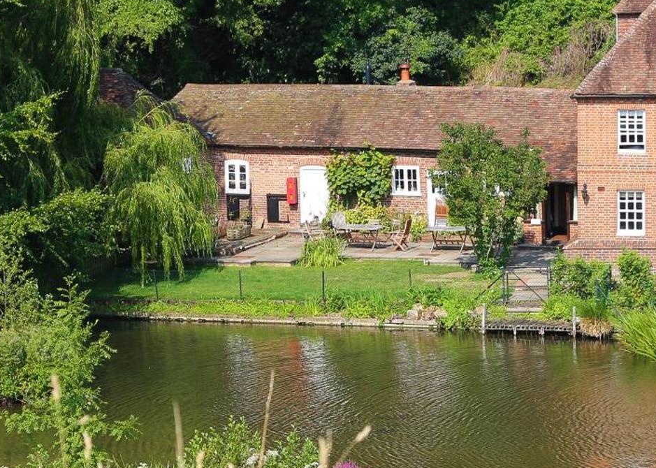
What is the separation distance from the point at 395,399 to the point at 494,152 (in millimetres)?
8906

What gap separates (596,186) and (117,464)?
1662 cm

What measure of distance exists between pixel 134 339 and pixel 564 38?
861 inches

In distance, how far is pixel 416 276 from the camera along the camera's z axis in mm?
31125

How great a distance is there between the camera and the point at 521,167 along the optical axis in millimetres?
29852

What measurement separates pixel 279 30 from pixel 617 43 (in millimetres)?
16387

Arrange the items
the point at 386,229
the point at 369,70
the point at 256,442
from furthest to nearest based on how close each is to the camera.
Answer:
the point at 369,70 → the point at 386,229 → the point at 256,442

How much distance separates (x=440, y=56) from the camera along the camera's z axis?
43.4 m

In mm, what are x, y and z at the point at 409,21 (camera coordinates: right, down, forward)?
(2748, -7176, 43760)

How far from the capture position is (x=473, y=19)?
46233 mm

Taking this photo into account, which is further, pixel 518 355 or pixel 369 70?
pixel 369 70

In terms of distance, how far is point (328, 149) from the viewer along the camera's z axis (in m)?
36.7

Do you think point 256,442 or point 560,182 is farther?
point 560,182

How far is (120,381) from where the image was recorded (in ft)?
82.0

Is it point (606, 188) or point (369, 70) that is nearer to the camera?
point (606, 188)

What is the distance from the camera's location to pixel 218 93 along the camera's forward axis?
39802mm

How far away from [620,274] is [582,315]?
2.07 metres

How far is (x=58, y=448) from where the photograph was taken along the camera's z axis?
1865cm

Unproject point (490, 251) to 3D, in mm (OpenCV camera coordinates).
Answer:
(3886, 415, 31227)

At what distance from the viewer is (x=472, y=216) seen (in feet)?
97.9

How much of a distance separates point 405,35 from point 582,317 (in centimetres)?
1882

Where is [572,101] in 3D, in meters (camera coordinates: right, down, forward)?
(6.67, -3.61, 35.18)

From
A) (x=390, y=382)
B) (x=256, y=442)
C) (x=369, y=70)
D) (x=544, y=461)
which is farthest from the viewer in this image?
(x=369, y=70)
